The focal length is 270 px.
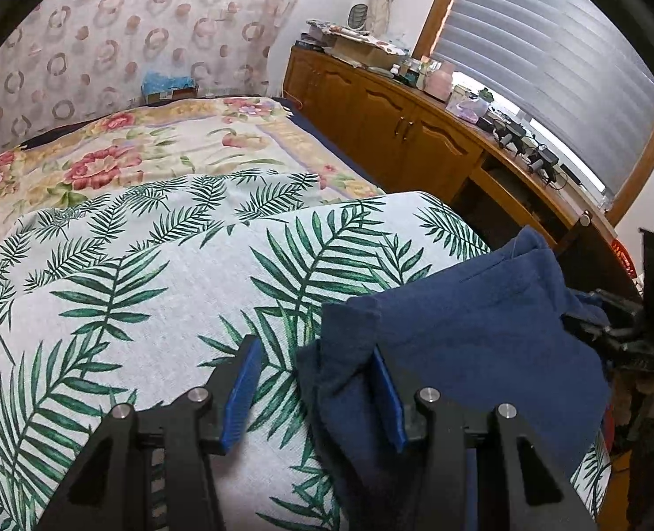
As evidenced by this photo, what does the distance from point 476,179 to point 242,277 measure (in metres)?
1.136

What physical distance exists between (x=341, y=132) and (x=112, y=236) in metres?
1.438

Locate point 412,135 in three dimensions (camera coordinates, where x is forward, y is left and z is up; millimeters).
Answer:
(1135, -409, 613)

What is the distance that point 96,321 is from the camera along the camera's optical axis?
9.9 cm

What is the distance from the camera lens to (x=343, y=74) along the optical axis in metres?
1.296

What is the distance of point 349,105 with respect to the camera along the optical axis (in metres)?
1.353

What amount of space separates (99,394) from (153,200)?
449mm

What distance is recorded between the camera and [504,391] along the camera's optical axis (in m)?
0.112

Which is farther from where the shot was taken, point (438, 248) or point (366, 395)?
point (438, 248)

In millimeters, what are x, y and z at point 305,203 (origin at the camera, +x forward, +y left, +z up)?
(528, 42, 123)

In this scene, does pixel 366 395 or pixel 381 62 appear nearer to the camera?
pixel 366 395

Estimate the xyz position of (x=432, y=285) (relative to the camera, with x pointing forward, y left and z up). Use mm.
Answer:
(155, -64, -12)

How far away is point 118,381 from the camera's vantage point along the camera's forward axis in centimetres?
8.8

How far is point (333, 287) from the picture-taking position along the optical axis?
162 millimetres

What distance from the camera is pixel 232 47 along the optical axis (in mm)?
1233

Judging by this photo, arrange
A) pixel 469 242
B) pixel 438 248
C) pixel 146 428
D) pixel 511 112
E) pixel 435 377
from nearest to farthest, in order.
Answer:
pixel 146 428
pixel 435 377
pixel 438 248
pixel 469 242
pixel 511 112

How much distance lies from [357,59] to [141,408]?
5.497ft

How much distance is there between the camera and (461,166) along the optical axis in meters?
1.009

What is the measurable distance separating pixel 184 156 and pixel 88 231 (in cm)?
42.1

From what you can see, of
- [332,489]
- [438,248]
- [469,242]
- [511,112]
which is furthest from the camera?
[511,112]

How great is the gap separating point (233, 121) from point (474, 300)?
100.8 cm

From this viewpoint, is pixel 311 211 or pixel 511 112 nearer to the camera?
pixel 311 211

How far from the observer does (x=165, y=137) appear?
70.2 centimetres
